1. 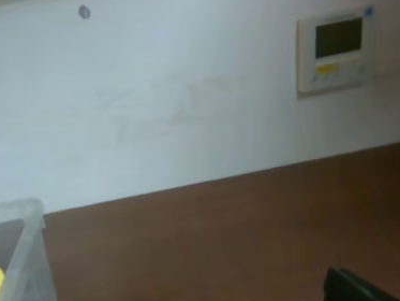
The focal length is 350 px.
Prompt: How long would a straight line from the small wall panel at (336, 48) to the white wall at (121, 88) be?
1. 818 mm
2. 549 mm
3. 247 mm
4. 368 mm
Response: 4

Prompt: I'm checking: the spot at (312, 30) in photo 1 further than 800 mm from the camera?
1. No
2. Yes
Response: 1

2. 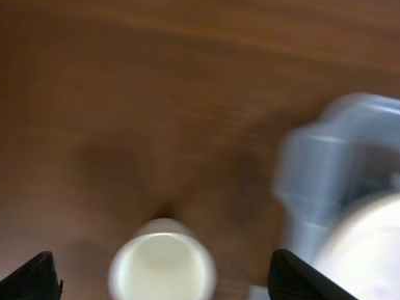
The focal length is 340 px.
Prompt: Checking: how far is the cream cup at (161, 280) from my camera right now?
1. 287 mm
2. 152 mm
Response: 1

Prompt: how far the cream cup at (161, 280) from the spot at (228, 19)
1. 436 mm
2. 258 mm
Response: 2

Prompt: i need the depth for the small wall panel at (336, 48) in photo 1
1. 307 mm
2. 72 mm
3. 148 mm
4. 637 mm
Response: 4

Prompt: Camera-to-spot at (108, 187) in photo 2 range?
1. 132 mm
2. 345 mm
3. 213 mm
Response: 2

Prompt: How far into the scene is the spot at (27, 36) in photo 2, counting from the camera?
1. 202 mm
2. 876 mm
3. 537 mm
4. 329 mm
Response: 4

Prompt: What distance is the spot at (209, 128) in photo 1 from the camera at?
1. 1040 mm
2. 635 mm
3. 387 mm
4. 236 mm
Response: 2

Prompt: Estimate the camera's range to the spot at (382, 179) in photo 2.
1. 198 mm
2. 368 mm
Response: 2

